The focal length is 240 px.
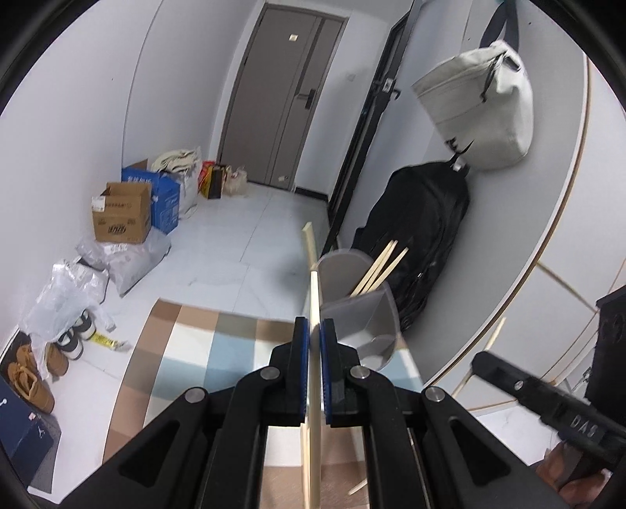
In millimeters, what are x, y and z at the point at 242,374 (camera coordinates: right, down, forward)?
(-91, 139, 283)

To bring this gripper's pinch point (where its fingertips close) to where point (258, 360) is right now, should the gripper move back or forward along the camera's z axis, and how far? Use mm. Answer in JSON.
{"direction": "forward", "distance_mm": 179}

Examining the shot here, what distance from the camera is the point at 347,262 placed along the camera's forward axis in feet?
0.872

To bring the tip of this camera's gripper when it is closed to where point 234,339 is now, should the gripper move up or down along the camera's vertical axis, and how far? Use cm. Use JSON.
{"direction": "down", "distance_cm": 7.0}

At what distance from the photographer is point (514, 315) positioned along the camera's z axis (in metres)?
0.325

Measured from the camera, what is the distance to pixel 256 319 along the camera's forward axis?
0.373m

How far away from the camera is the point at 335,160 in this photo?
2228 mm

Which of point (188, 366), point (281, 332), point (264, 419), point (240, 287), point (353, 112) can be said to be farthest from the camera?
point (353, 112)

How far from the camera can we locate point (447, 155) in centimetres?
51.4

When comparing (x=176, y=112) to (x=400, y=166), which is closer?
(x=400, y=166)

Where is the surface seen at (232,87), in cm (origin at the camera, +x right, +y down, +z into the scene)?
(-76.8, -172.4, 173.6)

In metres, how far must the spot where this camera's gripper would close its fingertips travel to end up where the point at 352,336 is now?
0.176

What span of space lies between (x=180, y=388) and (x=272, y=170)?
2375 millimetres

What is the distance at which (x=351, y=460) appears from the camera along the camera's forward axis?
0.705 ft

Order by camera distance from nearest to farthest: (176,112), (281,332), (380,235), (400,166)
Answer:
(281,332)
(380,235)
(400,166)
(176,112)

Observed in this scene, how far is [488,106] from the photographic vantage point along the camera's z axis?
237 mm

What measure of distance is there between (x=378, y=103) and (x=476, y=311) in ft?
2.568

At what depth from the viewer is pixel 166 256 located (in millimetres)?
1024

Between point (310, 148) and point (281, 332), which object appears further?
point (310, 148)

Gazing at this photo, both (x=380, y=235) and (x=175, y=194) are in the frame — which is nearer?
(x=380, y=235)

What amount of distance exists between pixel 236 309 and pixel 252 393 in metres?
0.916

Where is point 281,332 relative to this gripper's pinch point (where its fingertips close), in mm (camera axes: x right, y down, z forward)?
(-48, 67, 236)

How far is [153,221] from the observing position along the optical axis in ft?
3.335

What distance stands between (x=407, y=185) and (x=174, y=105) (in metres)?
1.550

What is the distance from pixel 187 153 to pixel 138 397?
1.310 metres

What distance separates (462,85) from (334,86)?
83.61 inches

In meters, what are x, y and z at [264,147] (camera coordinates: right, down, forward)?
(-0.480, -1.192, 2.164)
